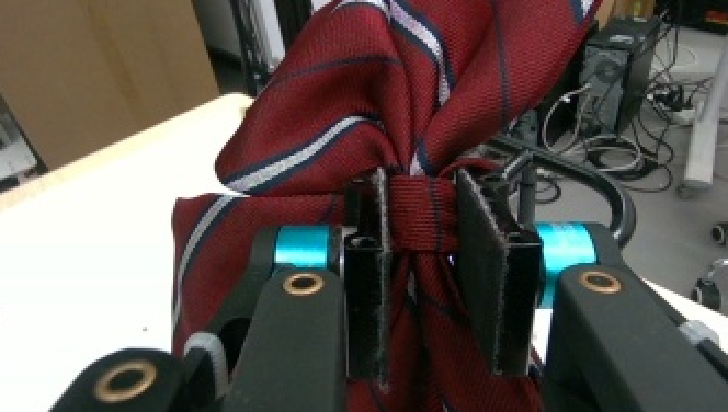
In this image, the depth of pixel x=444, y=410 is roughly 11.1 cm.
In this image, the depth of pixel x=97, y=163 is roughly 64.3 cm.
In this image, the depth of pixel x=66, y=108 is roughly 177.1 cm.
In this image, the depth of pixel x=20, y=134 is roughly 189.1 cm.
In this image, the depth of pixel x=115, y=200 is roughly 55.1 cm.
